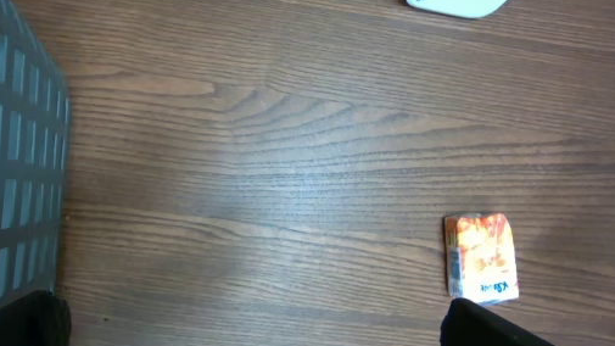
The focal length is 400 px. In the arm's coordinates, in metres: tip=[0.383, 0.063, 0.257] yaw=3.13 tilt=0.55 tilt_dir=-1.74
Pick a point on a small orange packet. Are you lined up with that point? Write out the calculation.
Small orange packet: pixel (479, 236)
Spot straight below the gripper: (221, 238)
Offset right in the image ~ 0.228 m
Offset up in the image ~ 0.005 m
Image right, in the arm's axes = (cos(yaw), sin(yaw)) = (cos(3.13), sin(3.13)) = (-1.000, 0.012)
Image up, in the arm's axes = (-sin(yaw), cos(yaw)) = (-0.012, -1.000)
Move = offset right * image right + offset up * image up = 0.228 * (-1.000, 0.012) + 0.005 * (-0.012, -1.000) = (-0.228, -0.002) m
Goal = tip + move = (0.383, 0.063) + (-0.228, -0.002) = (0.155, 0.061) m
Distance to move = sqrt((-0.228)**2 + (-0.002)**2) = 0.228 m
Lined up (within 0.02 m)? 0.228 >= 0.02, so no
